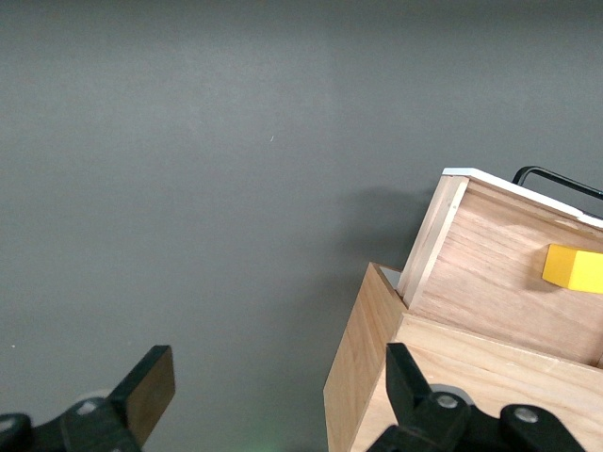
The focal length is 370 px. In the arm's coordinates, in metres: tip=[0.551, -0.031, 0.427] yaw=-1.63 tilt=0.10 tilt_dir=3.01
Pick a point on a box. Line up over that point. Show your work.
Box: at (364, 368)
Where the gripper would land: (300, 218)
Gap right in the picture ≈ 0.084 m
Gap up in the picture ≈ -0.177 m
Picture right, in the arm's axes = (cos(yaw), sin(yaw)) = (cos(-1.63), sin(-1.63)) = (-0.059, -0.998)
Picture up, in the arm's axes = (-sin(yaw), cos(yaw)) = (0.998, -0.059)
Move = gap right × picture right + gap up × picture up = 0.084 × (-0.059, -0.998) + (-0.177) × (0.998, -0.059) = (-0.182, -0.073) m
New position = tip + move = (0.551, -0.031) + (-0.182, -0.073) = (0.369, -0.104) m
Distance to move = √((-0.182)² + (-0.073)²) = 0.196 m
Lined up already (within 0.02 m)? 0.196 ≥ 0.02, so no
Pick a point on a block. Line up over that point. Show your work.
Block: at (573, 269)
Where the gripper would land: (300, 218)
Gap right in the picture ≈ 0.337 m
Gap up in the picture ≈ -0.044 m
Picture right, in the arm's axes = (cos(yaw), sin(yaw)) = (cos(-1.63), sin(-1.63)) = (-0.059, -0.998)
Picture up, in the arm's axes = (-sin(yaw), cos(yaw)) = (0.998, -0.059)
Move = gap right × picture right + gap up × picture up = 0.337 × (-0.059, -0.998) + (-0.044) × (0.998, -0.059) = (-0.064, -0.334) m
New position = tip + move = (0.551, -0.031) + (-0.064, -0.334) = (0.487, -0.365) m
Distance to move = √((-0.064)² + (-0.334)²) = 0.340 m
Lined up already (within 0.02 m)? 0.340 ≥ 0.02, so no
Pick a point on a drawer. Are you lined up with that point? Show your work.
Drawer: at (491, 263)
Where the gripper would land: (300, 218)
Gap right in the picture ≈ 0.257 m
Gap up in the picture ≈ -0.047 m
Picture right, in the arm's axes = (cos(yaw), sin(yaw)) = (cos(-1.63), sin(-1.63)) = (-0.059, -0.998)
Picture up, in the arm's axes = (-sin(yaw), cos(yaw)) = (0.998, -0.059)
Move = gap right × picture right + gap up × picture up = 0.257 × (-0.059, -0.998) + (-0.047) × (0.998, -0.059) = (-0.062, -0.254) m
New position = tip + move = (0.551, -0.031) + (-0.062, -0.254) = (0.489, -0.285) m
Distance to move = √((-0.062)² + (-0.254)²) = 0.261 m
Lined up (within 0.02 m)? 0.261 ≥ 0.02, so no
